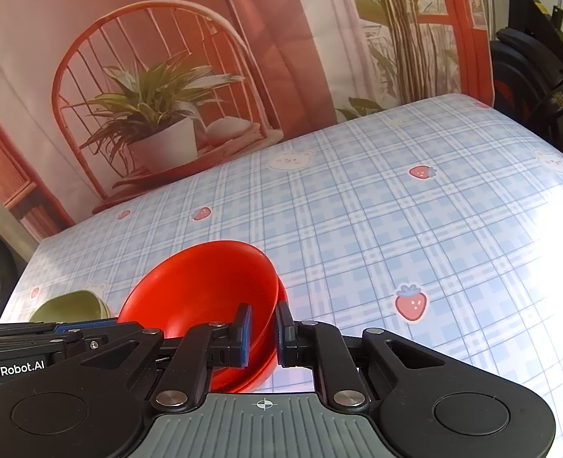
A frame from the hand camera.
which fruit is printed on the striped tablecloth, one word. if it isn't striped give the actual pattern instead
Checkered

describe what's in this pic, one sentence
A black gripper is next to red dishware on a blue and white checkered tablecloth with strawberry prints, with part of a green dish at the left and a backdrop showing a chair and potted plant behind.

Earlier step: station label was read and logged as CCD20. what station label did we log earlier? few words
Station label CCD20

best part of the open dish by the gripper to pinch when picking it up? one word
Rim

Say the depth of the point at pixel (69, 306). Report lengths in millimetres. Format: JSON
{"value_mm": 274}

